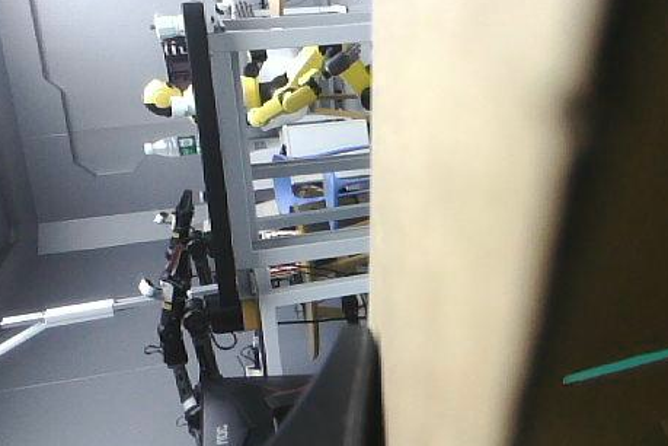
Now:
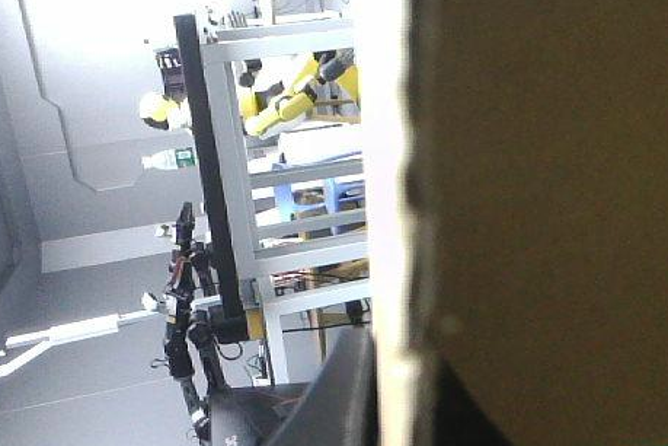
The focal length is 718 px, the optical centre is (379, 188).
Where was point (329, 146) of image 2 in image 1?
[331, 140]
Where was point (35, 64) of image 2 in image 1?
[40, 46]
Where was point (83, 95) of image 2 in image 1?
[87, 78]
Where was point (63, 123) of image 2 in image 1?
[65, 106]
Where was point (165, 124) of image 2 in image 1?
[167, 111]
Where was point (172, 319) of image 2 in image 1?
[168, 306]
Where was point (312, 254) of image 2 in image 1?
[309, 247]
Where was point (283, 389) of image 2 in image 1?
[275, 381]
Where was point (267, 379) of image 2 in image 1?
[259, 370]
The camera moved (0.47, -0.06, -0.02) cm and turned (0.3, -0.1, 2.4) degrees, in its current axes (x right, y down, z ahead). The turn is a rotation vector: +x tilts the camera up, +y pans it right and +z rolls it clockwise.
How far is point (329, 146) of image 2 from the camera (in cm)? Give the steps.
In image 1: (331, 140)
Lens distortion: small
Without the rotation = (331, 140) rotated by (-0.3, 0.1, -2.4) degrees = (330, 146)
Disparity in x = 330 − 329 = 1 px, too small to triangulate
Depth ≈ 478.7 cm
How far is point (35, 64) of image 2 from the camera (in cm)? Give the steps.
In image 1: (40, 46)
Lens distortion: small
Without the rotation = (40, 46) rotated by (-0.3, 0.1, -2.4) degrees = (36, 64)
Disparity in x = 36 − 35 = 1 px, too small to triangulate
Depth ≈ 519.4 cm
